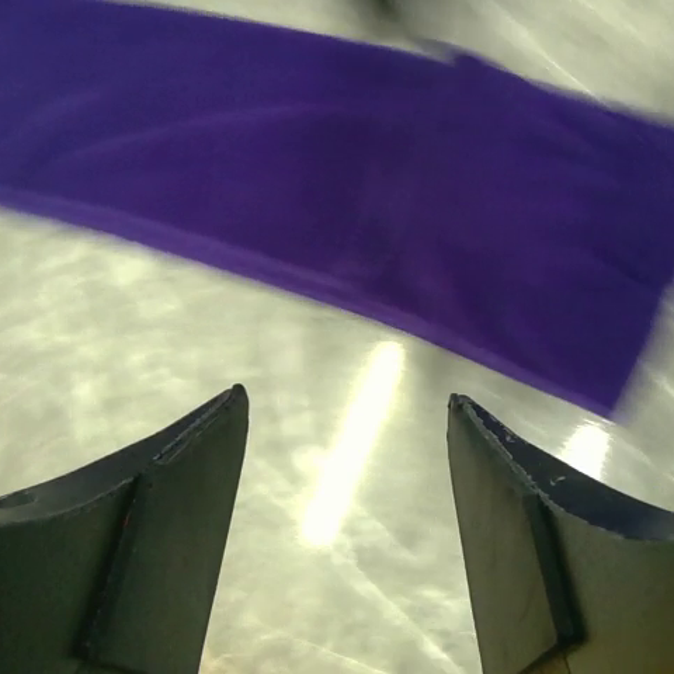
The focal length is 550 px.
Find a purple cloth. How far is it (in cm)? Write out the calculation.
Pixel: (473, 207)
Edge pixels: (262, 280), (345, 41)
Size in the image = sqrt((345 - 262)^2 + (280 - 41)^2) = 253 px
Actual size ≈ 14.8 cm
Depth = focal length * actual size / size in the image = 550 * 14.8 / 253 = 32.2 cm
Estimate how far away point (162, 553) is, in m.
0.092
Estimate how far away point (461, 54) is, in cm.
30.8
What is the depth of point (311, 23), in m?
0.325
